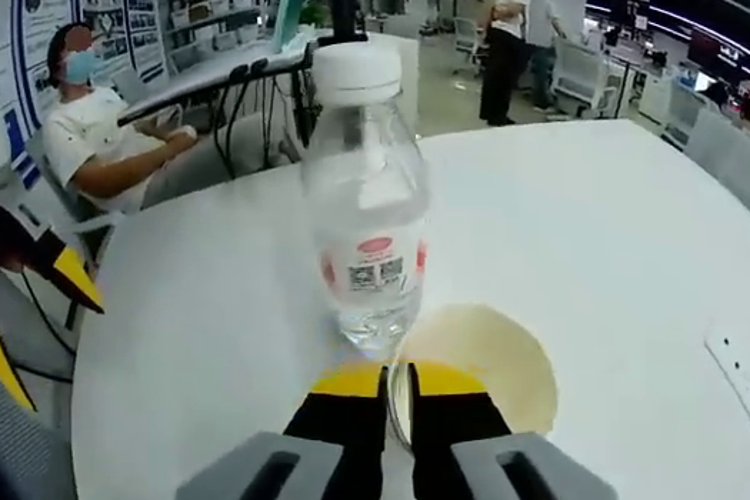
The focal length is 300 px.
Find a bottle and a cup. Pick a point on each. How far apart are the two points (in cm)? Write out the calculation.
Bottle: pixel (369, 225), depth ≈ 11.3 cm
Cup: pixel (483, 366), depth ≈ 11.5 cm
Gap across the image ≈ 7.7 cm
Depth gap = 11.5 - 11.3 = 0.2 cm
Distance = √(gap across the image² + depth gap²) = √(7.7² + 0.2²) = 7.7 cm
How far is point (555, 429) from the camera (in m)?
0.136
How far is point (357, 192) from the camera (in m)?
0.108
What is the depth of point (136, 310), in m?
0.197
